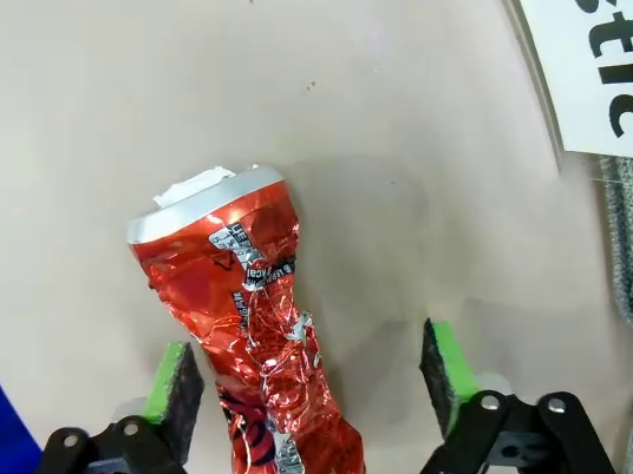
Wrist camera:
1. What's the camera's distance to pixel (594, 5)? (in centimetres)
Roughly 8.7 centimetres.
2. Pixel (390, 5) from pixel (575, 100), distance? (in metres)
Roughly 0.069 metres.
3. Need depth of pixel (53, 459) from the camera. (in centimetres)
Roughly 7.9 centimetres.
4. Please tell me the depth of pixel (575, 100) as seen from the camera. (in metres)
Roughly 0.115 metres.
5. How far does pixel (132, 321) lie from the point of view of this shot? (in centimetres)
Roughly 16.8 centimetres.
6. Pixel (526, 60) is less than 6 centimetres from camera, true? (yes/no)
No.
